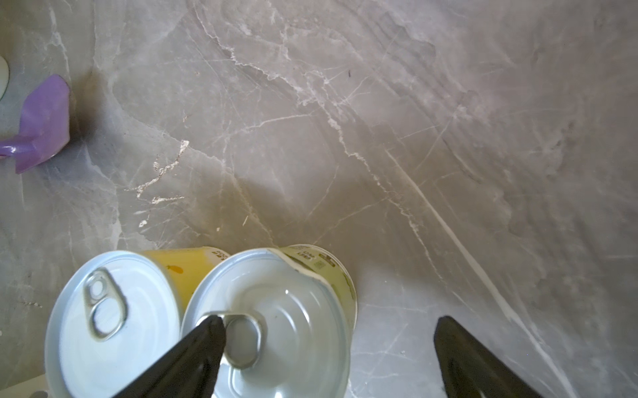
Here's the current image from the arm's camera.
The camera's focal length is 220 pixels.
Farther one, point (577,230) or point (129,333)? It's point (577,230).
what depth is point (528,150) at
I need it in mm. Estimated at 146 millimeters.
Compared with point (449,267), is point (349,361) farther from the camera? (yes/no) no
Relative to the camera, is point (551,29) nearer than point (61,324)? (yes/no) no
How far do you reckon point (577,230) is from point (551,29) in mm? Best guess: 129 millimeters.
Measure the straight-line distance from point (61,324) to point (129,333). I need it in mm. Straight line: 42 millimeters.
